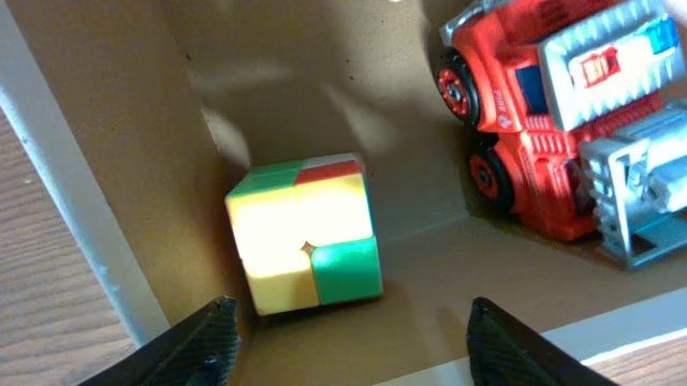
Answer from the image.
Suppose the truck was accidentally set down in the colour cube at x=296, y=203's spot. To return it, should it go left or right in this view?
right
With x counting up from the image's left edge, would assigning the red toy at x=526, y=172's x to the colour cube at x=296, y=203 by mistake give an x that is too large or too small?
too large
Which side border of the image, left or right, has less space between it and the red toy?
right
If the photo were rotated a quarter turn clockwise, would the truck end up nearer the bottom or top?
bottom
Once the picture is rotated 180 degrees, which would have the smaller top-origin y pixel value, the red toy or the truck?
the red toy
